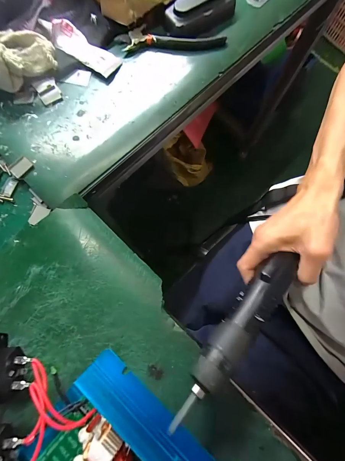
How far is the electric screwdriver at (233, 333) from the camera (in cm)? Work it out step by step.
Opposite edges: (291, 253), (169, 431)
Physical span across the view ~ 21.6 cm
Span in pixels = sqrt((291 - 169)**2 + (431 - 253)**2) = 216 px
Focal length ~ 230 px
Depth = focal length * physical span / span in pixels = 230 * 21.6 / 216 = 23.0 cm
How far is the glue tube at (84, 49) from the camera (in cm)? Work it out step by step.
Opposite edges: (39, 18), (114, 72)
Physical span across the view ~ 12.2 cm
Span in pixels = sqrt((114 - 39)**2 + (72 - 18)**2) = 92 px
Depth = focal length * physical span / span in pixels = 230 * 12.2 / 92 = 30.5 cm
